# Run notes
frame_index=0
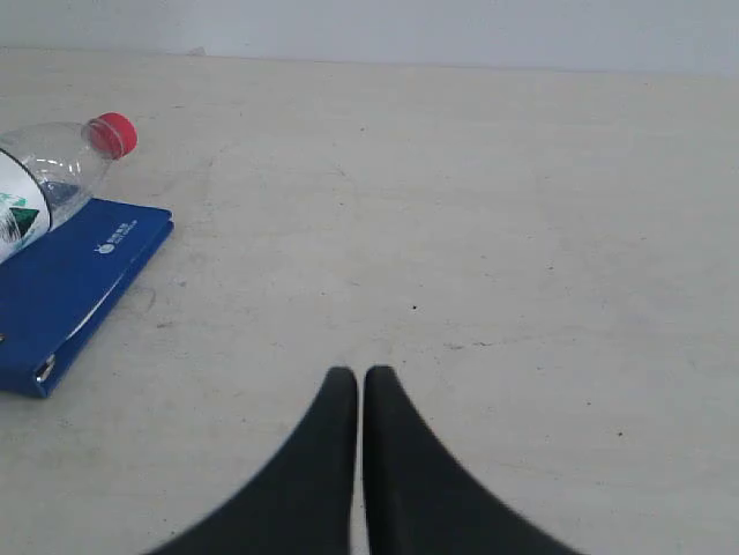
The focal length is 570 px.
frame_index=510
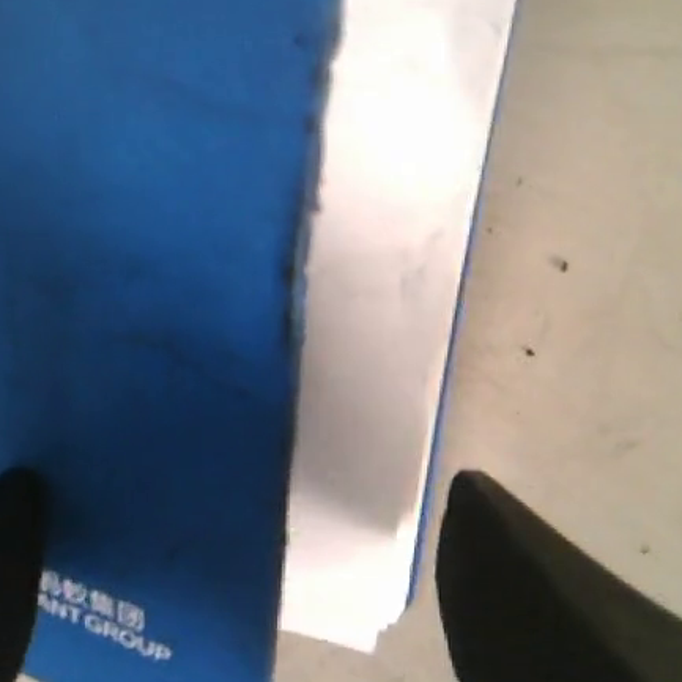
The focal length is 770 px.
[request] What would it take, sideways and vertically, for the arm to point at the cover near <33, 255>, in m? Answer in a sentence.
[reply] Getting the TCP in line with the cover near <33, 255> takes 0.030 metres left and 0.042 metres up.
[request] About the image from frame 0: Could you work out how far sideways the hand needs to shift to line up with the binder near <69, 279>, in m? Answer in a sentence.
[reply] Measured sideways from the fingers, the position of the binder near <69, 279> is 0.175 metres left.
